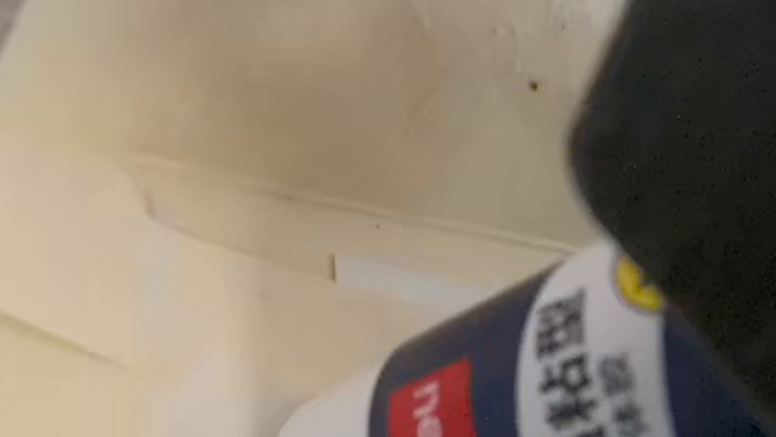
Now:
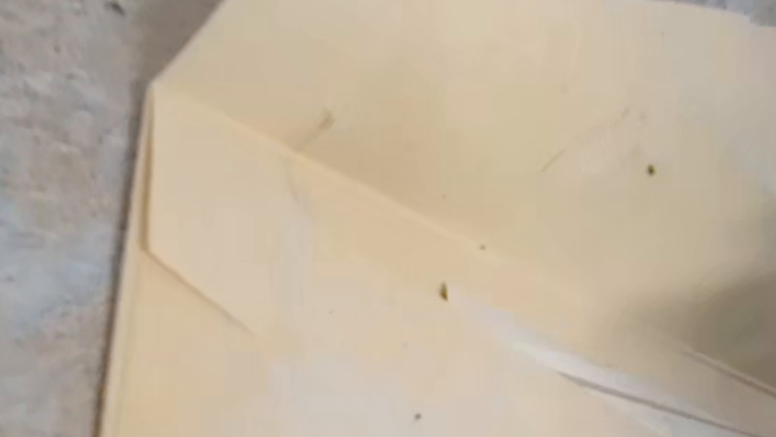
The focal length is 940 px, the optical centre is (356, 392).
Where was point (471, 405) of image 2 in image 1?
moved
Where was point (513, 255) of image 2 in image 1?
moved
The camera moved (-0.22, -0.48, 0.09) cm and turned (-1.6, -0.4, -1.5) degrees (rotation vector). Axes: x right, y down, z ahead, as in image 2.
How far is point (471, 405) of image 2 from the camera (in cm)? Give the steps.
In image 1: it moved, so can't triangulate
Estimated depth ≈ 11.9 cm
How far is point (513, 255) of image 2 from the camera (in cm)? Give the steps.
In image 1: it moved, so can't triangulate
Estimated depth ≈ 12.8 cm
